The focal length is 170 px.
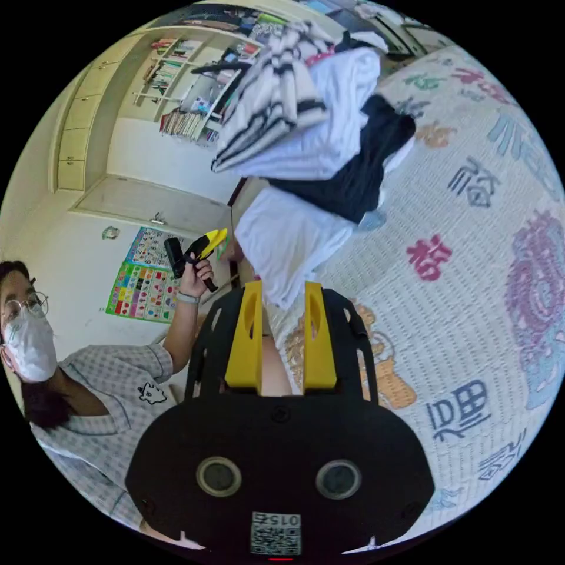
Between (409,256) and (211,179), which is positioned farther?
(211,179)

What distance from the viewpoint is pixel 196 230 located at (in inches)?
68.75

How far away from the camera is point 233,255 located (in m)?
1.62

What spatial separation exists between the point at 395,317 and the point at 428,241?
0.258 feet

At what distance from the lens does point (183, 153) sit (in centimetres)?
145.5

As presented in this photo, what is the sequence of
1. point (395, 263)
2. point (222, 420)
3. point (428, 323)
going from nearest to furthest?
point (222, 420), point (428, 323), point (395, 263)

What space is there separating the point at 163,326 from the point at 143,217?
4.275ft

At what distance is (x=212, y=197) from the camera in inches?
85.74

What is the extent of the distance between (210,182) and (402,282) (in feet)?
8.62

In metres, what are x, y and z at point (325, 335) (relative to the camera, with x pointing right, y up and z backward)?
(0.020, -0.023, -0.077)

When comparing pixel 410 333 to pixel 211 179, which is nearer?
pixel 410 333

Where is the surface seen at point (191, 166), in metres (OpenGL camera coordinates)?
(-1.224, 1.615, -1.647)

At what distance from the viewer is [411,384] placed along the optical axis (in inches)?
4.22

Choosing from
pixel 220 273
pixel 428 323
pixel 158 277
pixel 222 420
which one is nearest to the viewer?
pixel 222 420

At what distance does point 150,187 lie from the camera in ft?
5.13

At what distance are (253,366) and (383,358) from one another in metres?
0.13

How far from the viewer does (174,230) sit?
1549mm

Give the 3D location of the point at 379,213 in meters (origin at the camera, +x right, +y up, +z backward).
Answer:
(0.108, 0.084, -0.159)

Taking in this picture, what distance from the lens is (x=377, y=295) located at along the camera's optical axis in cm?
15.3

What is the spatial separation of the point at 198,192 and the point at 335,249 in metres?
2.63

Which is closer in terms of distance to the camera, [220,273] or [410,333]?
[410,333]

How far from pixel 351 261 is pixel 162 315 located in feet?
4.49

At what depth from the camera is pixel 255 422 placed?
42mm
